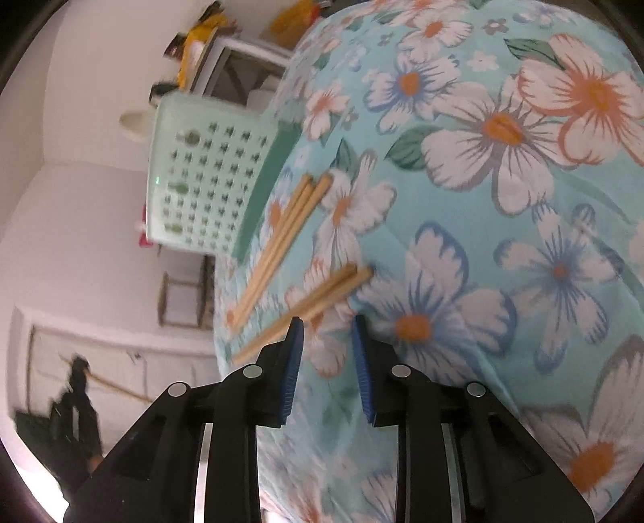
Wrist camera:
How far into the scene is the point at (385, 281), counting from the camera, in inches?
3.9 in.

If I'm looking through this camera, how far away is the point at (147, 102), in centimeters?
132.2 cm.

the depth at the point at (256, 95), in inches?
43.4 in.

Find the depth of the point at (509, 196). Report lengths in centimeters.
6.3 cm.

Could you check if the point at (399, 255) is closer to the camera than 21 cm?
Yes.

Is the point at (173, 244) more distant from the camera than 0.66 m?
No.

